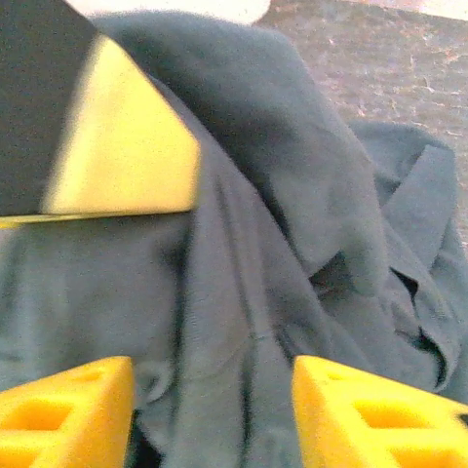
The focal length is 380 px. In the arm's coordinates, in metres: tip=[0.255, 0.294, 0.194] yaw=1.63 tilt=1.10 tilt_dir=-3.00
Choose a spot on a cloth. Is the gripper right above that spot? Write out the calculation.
Cloth: pixel (318, 248)
Spot straight below the gripper: (218, 381)
Offset right in the image ≈ 0.034 m
Offset up in the image ≈ 0.048 m
Image right, in the arm's axes = (cos(yaw), sin(yaw)) = (cos(1.63), sin(1.63)) = (-0.059, 0.998)
Image up, in the arm's axes = (-sin(yaw), cos(yaw)) = (-0.998, -0.059)
Move = offset right * image right + offset up * image up = 0.034 * (-0.059, 0.998) + 0.048 * (-0.998, -0.059) = (-0.050, 0.031) m
Goal = tip + move = (0.255, 0.294) + (-0.050, 0.031) = (0.205, 0.325) m
Distance to move = sqrt((-0.050)^2 + 0.031^2) = 0.059 m
Lined up (within 0.02 m)? 0.059 >= 0.02, so no
